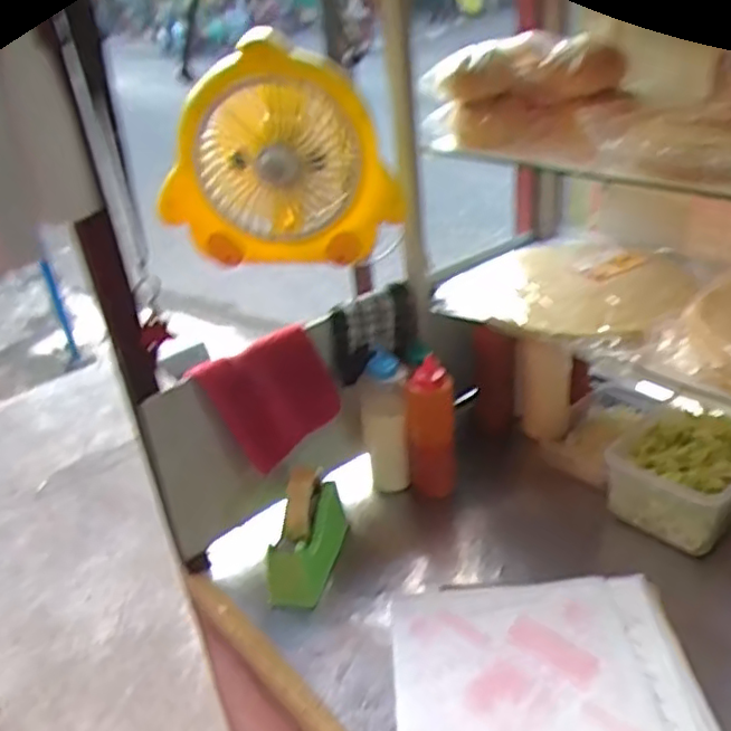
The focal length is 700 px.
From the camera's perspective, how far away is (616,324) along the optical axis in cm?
81.2

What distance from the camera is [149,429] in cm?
77.7

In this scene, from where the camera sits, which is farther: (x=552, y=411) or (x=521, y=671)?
(x=552, y=411)

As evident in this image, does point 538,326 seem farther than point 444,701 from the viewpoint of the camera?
Yes

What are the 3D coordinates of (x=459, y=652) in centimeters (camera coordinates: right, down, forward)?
(10.0, 30.3, 73.7)

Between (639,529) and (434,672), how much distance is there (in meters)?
0.331

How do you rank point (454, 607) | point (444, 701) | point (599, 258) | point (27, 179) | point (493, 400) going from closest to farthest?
point (27, 179) < point (444, 701) < point (454, 607) < point (599, 258) < point (493, 400)

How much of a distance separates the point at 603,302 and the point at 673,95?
0.858 feet

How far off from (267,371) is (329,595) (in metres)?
0.282

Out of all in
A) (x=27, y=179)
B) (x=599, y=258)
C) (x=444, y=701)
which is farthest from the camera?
(x=599, y=258)

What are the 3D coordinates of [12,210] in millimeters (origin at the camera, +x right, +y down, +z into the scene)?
(-307, -135, 606)

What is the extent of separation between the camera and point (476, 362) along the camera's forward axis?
1.055m

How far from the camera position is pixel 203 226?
824 millimetres

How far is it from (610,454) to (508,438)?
236 mm

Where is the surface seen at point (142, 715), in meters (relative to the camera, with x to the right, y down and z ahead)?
(-0.590, 0.927, 1.842)

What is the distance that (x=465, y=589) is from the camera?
2.701 ft

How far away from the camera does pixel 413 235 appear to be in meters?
0.908

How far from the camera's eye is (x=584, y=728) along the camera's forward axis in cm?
65.6

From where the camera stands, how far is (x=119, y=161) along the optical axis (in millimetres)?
626

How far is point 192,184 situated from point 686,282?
0.598m

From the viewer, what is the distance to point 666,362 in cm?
74.1

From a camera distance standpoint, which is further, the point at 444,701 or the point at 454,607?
the point at 454,607

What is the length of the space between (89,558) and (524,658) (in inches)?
76.18
